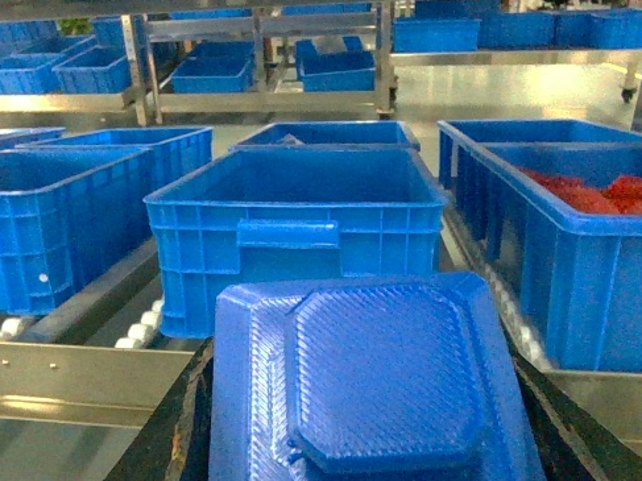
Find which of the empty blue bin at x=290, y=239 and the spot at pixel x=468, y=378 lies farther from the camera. It's the empty blue bin at x=290, y=239.
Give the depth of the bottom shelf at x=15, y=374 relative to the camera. 56.2 cm from the camera.
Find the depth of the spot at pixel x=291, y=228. It's roughly 51.6 cm from the lens.
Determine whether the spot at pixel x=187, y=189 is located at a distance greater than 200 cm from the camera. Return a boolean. False
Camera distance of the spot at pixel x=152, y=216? It's roughly 54.6 cm from the lens.
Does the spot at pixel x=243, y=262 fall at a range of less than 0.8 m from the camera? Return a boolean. True
